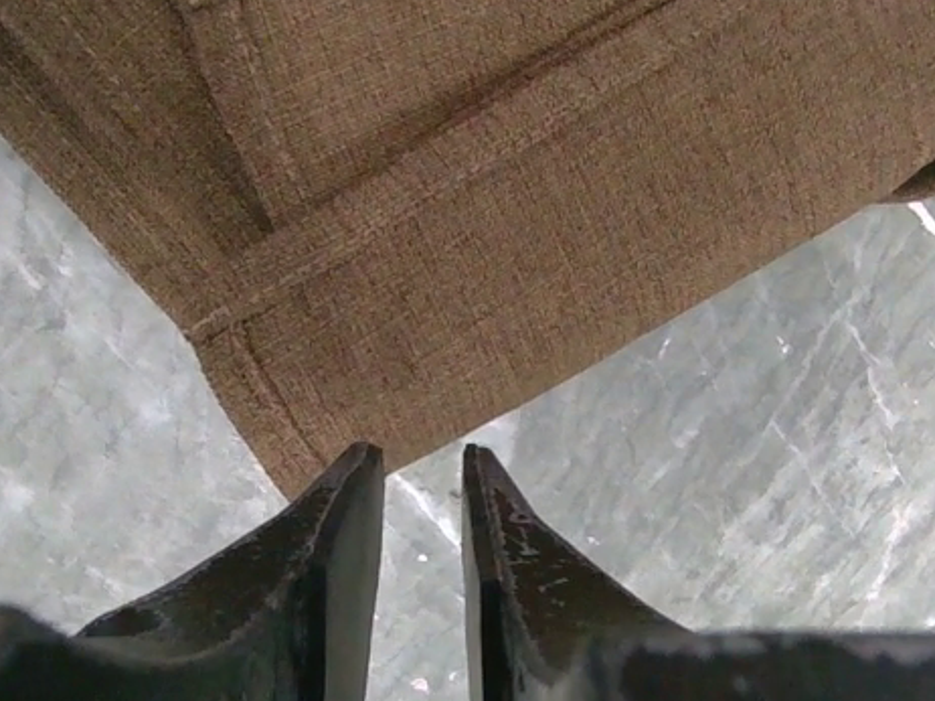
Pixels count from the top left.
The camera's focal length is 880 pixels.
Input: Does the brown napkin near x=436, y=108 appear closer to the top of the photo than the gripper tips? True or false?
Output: True.
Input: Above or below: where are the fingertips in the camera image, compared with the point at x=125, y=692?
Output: Above.
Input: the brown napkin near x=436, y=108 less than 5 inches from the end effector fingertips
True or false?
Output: True.
